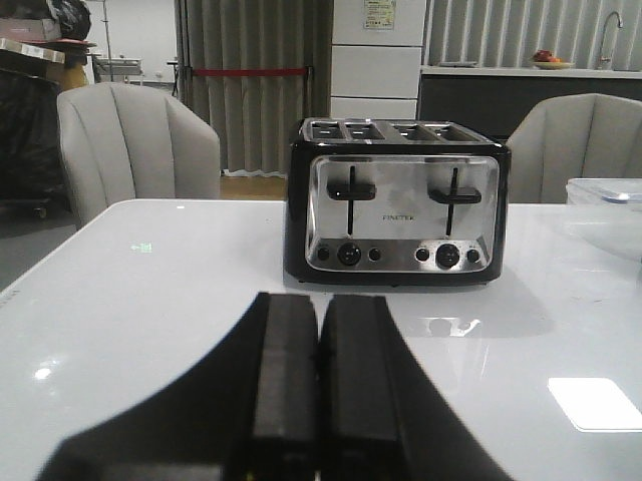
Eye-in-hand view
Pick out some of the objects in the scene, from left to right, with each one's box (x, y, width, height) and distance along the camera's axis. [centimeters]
beige upholstered chair: [57, 83, 163, 143]; 150.8 cm
black silver toaster: [284, 118, 227, 168]; 55.5 cm
beige upholstered chair: [508, 93, 134, 109]; 167.1 cm
clear plastic container: [566, 178, 76, 85]; 72.7 cm

